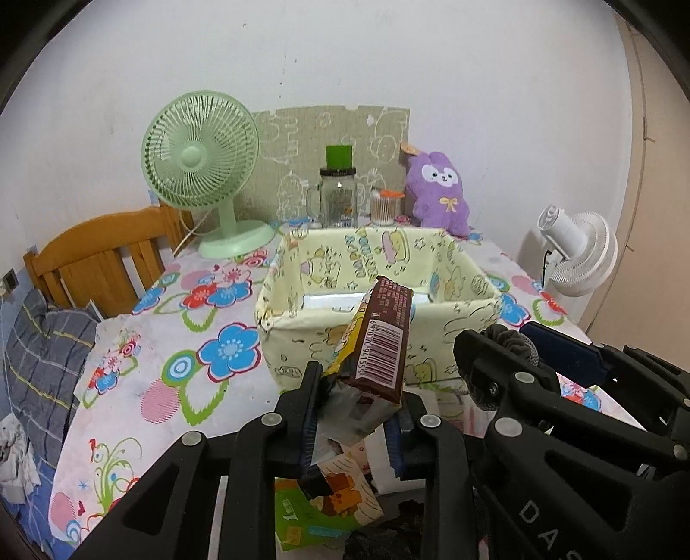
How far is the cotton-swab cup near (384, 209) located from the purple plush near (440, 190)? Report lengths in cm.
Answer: 13
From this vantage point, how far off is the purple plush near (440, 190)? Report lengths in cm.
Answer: 51
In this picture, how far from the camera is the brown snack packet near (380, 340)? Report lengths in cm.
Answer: 10
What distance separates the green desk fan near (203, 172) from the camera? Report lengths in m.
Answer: 0.34
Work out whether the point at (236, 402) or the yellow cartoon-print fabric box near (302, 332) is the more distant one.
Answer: point at (236, 402)
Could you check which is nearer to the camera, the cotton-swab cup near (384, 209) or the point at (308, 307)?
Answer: point at (308, 307)
